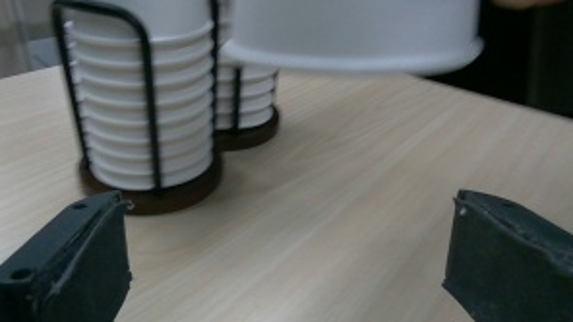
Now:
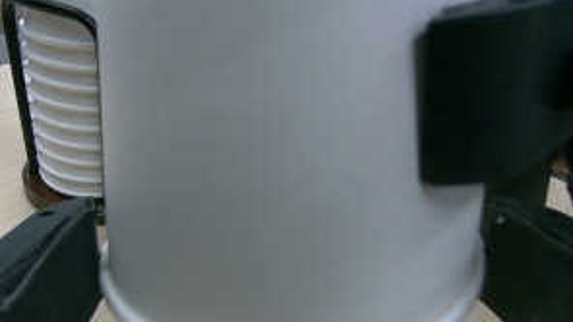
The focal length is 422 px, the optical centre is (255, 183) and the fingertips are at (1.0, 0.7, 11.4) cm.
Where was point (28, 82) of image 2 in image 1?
[77, 82]
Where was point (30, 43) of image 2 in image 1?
[78, 45]
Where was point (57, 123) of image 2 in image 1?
[108, 119]
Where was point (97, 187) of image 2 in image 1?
[149, 178]
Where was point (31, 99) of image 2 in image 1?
[82, 98]
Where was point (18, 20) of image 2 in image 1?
[65, 23]
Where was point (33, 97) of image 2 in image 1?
[84, 96]
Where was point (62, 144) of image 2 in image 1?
[114, 139]
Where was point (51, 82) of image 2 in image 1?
[100, 80]
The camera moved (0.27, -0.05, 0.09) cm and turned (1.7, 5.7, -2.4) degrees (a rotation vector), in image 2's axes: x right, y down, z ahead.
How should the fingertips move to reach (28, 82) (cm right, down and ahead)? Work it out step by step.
Same point in image 1: (77, 82)
Lens distortion: small
With the camera's turn undone = (77, 82) rotated by (-1.7, -5.7, 2.4) degrees = (31, 82)
Shift in x = 31 − 28 = 3 px, too small to triangulate
Estimated depth ≈ 25.1 cm
Right of the camera = (x − centre x) × depth ÷ focal length = (28 − 255) × 25.1 ÷ 422 = -13.5 cm
Down from the camera = (y − centre y) × depth ÷ focal length = (82 − 183) × 25.1 ÷ 422 = -6.0 cm
Offset = (right, down, depth) − fingertips = (-13.5, -6.0, 25.1) − (1.0, 0.7, 11.4) = (-14.5, -6.7, 13.7) cm
Is that point where the fingertips would close? no
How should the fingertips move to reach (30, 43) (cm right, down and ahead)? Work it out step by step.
Same point in image 1: (78, 45)
Lens distortion: small
With the camera's turn undone = (78, 45) rotated by (-1.7, -5.7, 2.4) degrees = (34, 44)
Shift in x = 34 − 30 = 4 px, too small to triangulate
Estimated depth ≈ 23.1 cm
Right of the camera ≈ -12.5 cm
Down from the camera ≈ -7.7 cm
Offset = (right, down, depth) − fingertips = (-12.5, -7.7, 23.1) − (1.0, 0.7, 11.4) = (-13.5, -8.4, 11.7) cm
Is that point where the fingertips would close? no
